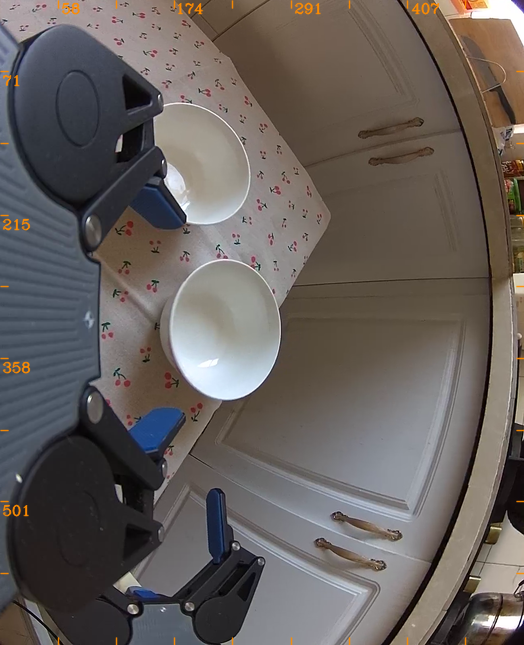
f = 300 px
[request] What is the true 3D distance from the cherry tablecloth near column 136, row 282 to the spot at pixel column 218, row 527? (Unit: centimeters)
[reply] 19.7
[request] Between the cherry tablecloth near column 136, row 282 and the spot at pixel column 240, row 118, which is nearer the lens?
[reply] cherry tablecloth near column 136, row 282
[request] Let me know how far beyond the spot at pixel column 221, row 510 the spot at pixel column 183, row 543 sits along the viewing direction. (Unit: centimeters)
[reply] 37.0
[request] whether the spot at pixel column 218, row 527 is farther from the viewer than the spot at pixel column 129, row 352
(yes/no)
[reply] no
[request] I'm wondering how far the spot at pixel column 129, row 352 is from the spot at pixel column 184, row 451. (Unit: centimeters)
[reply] 10.8
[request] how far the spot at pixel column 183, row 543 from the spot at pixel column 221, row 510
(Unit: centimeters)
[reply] 56.0
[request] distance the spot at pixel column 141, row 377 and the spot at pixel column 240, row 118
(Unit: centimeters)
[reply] 30.5
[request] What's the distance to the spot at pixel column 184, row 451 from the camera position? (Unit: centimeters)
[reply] 26.0
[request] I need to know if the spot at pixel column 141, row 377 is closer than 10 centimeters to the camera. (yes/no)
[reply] no
